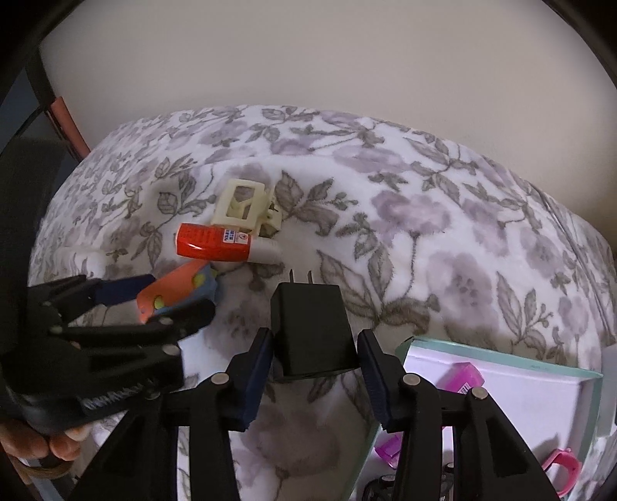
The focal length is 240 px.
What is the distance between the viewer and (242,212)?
0.548 feet

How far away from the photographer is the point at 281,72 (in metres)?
0.260

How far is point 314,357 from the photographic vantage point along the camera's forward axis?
99mm

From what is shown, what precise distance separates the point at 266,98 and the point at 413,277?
1.168 ft

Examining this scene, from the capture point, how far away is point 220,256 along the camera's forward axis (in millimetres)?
147

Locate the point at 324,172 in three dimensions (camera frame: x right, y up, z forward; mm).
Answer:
(11, 92, 207)

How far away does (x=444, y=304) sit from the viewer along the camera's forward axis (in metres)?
0.147

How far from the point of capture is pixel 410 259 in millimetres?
164

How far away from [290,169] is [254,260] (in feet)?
0.337

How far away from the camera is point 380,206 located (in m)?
0.187

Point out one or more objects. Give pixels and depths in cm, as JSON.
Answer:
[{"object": "black plug", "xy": [311, 332], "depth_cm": 10.7}]

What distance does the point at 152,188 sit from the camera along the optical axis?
0.238m

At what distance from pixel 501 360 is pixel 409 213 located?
0.134 m

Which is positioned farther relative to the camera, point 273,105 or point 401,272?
point 273,105

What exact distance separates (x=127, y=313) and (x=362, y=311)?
0.653 ft

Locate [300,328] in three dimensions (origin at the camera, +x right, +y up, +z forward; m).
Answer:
(-0.005, -0.026, 0.106)

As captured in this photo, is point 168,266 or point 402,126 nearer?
point 168,266

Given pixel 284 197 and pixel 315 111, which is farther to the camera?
pixel 315 111
